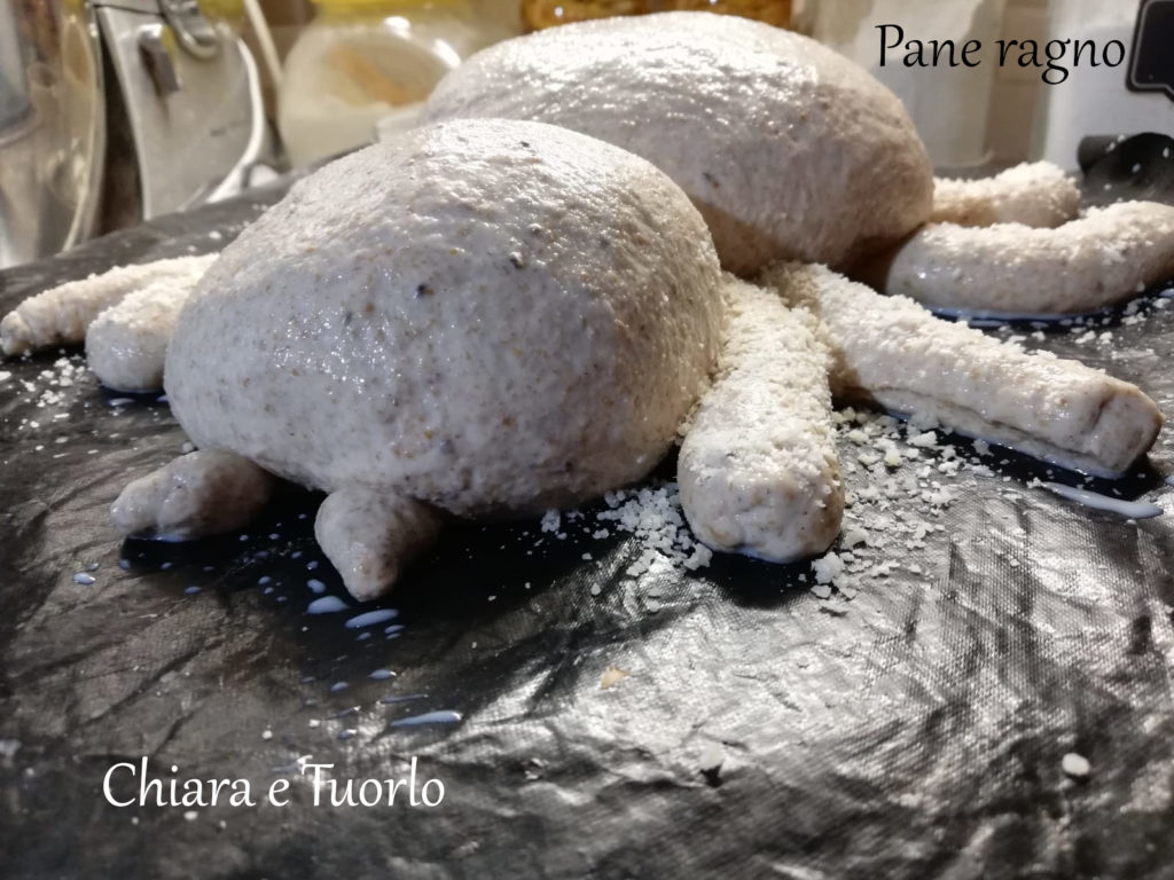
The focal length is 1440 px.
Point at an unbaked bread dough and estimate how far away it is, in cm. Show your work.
Position in the image: (456, 322)
Edges: (170, 363), (720, 284)
Apparent size = sqrt((720 - 170)**2 + (363 - 284)**2) = 556 px
Physical size ~ 10.6 cm
Distance = focal length * physical size / apparent size = 1440 * 10.6 / 556 = 27.5 cm
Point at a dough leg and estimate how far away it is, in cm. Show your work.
Position in the image: (972, 376)
Edges: (765, 281), (1148, 446)
Apparent size = sqrt((1148 - 765)**2 + (446 - 281)**2) = 417 px
Physical size ~ 8.8 cm
Distance = focal length * physical size / apparent size = 1440 * 8.8 / 417 = 30.4 cm
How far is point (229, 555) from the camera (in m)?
0.278
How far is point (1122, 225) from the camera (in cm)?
36.2
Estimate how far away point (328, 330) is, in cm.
27.0
